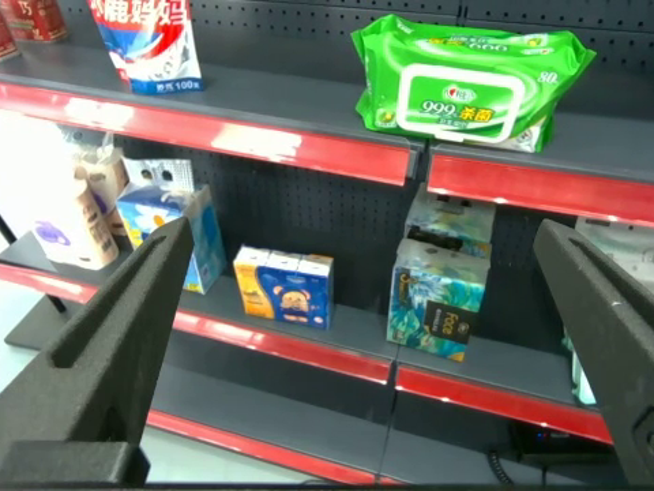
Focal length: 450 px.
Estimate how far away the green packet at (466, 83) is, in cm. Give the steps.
True size ≈ 18.6 cm
Edges: (367, 74), (562, 93)
Size in the image = √((562 - 367)² + (93 - 74)²) = 196 px
Depth = focal length · true size / size in the image = 450 · 18.6 / 196 = 42.7 cm
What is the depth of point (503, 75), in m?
0.414
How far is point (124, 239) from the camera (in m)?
0.893
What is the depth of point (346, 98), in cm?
55.2
